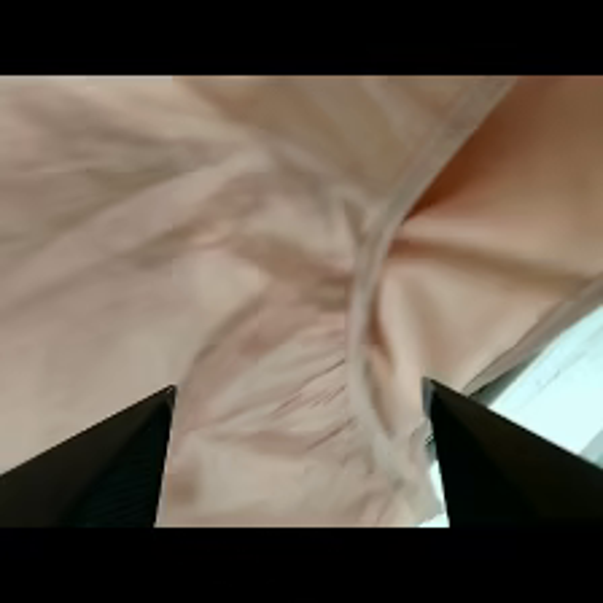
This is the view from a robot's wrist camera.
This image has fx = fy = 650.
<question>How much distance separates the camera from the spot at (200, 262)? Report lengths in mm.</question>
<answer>Looks like 271 millimeters.</answer>
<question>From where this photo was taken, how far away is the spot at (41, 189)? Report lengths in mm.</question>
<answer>254 millimeters from the camera.</answer>
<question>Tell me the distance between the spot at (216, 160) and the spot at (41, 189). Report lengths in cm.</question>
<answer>Close to 7.0 centimeters.</answer>
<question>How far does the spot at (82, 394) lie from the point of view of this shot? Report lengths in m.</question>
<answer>Around 0.272 meters.</answer>
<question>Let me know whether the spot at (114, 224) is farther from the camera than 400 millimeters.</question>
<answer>no</answer>
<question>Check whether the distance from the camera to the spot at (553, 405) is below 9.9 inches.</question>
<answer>no</answer>
